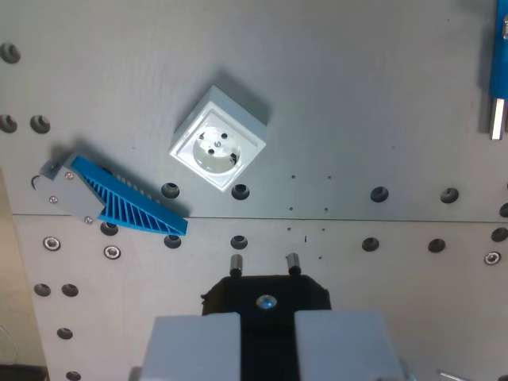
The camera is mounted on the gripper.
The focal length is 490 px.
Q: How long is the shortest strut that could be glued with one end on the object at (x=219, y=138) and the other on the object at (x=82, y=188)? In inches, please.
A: ~2.6 in.
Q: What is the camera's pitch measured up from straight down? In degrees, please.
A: ~28°.
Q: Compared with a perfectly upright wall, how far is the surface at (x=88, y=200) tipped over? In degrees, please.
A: ~88°.
